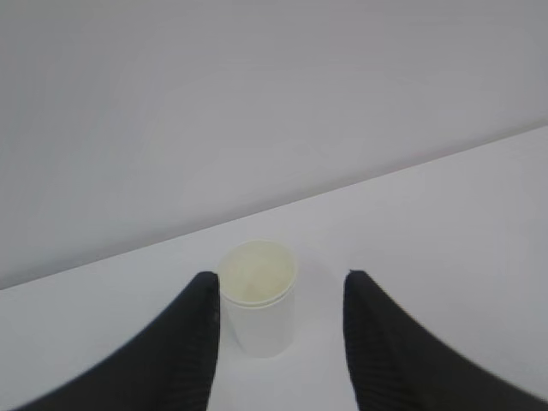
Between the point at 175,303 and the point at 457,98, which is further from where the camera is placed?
the point at 457,98

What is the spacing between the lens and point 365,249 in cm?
47.9

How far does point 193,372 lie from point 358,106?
1.573 ft

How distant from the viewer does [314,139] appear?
0.540m

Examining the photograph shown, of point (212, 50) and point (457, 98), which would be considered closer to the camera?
point (212, 50)

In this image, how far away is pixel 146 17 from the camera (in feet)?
1.248

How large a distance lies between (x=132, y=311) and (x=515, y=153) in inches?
21.71

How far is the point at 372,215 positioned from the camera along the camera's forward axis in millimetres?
528

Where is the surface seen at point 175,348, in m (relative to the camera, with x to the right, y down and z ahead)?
(-0.019, 0.030, 0.079)

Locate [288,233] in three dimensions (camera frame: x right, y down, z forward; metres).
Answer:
(0.018, 0.051, 0.514)

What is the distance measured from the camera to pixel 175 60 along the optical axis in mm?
415

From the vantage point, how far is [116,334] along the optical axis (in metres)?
0.417

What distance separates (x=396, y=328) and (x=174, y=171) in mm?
437

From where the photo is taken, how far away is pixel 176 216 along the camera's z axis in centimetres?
53.8

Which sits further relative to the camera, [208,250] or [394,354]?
[208,250]

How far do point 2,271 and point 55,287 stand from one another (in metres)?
0.073

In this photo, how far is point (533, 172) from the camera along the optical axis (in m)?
0.570

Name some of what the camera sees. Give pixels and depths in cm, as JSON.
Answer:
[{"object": "cup", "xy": [257, 308], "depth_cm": 32.5}]
